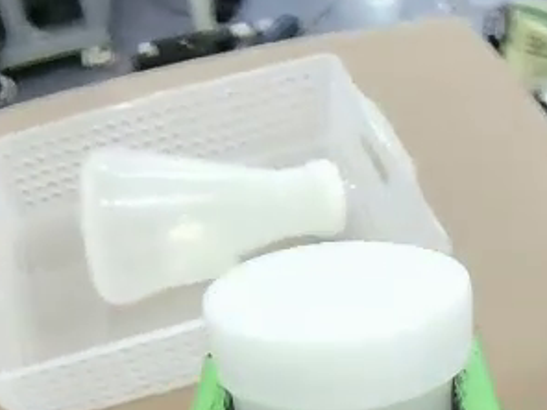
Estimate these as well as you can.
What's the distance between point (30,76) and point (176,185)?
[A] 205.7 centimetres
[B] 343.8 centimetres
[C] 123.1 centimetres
A
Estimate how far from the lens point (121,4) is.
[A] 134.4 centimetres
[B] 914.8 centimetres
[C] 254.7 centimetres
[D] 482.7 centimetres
C
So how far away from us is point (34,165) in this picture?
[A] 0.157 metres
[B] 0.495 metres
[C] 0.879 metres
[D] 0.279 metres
B
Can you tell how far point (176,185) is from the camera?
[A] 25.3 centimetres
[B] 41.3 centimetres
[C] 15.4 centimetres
B
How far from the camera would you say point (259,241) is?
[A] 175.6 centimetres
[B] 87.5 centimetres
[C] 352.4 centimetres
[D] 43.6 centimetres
D
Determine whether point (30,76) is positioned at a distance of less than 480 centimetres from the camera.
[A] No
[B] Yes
B
